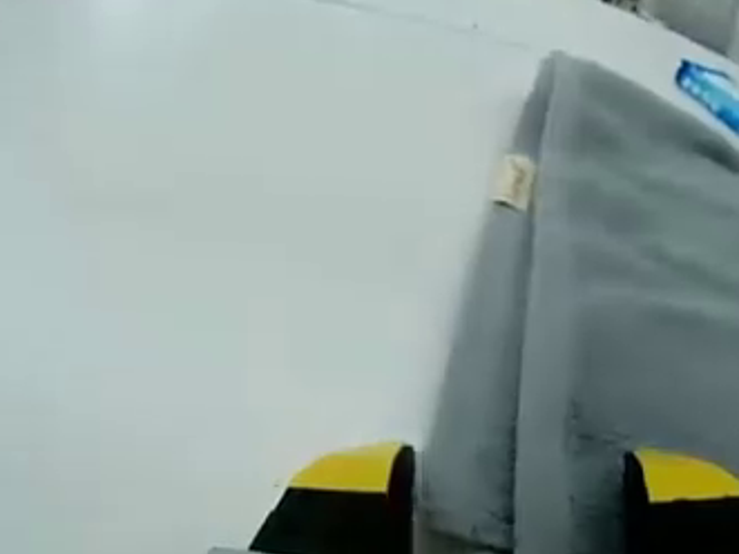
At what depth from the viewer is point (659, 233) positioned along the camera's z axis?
0.19 metres

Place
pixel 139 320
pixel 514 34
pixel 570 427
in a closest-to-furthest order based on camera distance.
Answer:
pixel 570 427 → pixel 139 320 → pixel 514 34

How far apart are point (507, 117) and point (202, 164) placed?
0.19m

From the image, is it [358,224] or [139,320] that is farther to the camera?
[358,224]

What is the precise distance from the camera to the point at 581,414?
0.12m

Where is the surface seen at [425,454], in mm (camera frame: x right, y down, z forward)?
(13, 48, 123)

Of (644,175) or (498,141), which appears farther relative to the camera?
(498,141)

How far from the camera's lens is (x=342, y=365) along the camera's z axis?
0.482 feet

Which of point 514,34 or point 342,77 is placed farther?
point 514,34

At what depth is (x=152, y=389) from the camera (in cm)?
13.1

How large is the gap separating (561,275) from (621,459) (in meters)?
0.07

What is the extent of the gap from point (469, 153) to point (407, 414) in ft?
0.52

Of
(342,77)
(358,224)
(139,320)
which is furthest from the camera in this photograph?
(342,77)

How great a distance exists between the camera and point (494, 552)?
0.350 feet

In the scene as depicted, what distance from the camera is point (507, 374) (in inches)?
5.37

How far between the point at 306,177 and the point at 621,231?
5.58 inches

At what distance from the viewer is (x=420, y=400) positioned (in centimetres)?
14.1

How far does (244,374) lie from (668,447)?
13.0 centimetres

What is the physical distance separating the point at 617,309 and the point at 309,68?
24.5 cm

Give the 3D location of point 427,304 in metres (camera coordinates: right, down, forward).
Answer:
(0.020, 0.010, 0.168)

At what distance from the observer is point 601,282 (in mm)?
160

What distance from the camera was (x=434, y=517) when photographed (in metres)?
0.11

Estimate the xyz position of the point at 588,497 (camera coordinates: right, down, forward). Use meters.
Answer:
(0.054, 0.060, 0.106)
